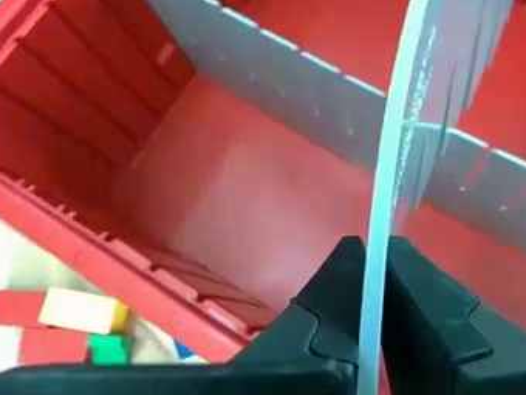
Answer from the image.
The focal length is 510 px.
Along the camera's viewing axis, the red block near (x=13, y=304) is 448mm out.
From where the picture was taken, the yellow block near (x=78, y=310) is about 437mm away.
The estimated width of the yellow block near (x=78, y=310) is 32mm.
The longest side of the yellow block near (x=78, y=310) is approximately 73mm.
